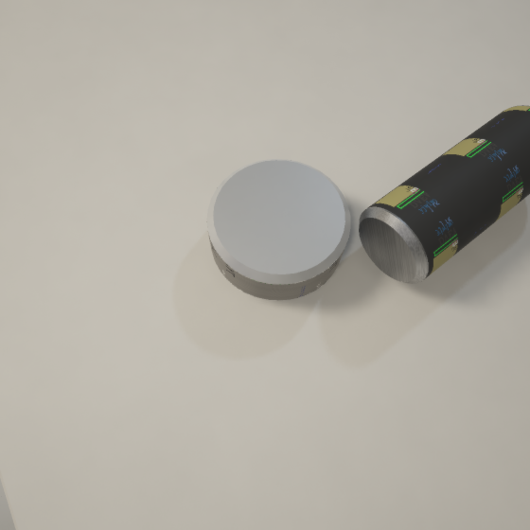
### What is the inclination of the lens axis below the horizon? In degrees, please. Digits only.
65

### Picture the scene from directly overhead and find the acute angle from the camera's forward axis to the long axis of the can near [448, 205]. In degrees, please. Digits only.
49

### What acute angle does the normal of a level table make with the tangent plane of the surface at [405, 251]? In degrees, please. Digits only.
1

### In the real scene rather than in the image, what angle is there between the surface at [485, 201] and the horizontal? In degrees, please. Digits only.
37

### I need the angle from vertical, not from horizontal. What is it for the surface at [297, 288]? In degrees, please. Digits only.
0

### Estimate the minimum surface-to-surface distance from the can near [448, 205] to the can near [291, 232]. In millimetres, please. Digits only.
6

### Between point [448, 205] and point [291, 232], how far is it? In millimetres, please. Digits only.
87

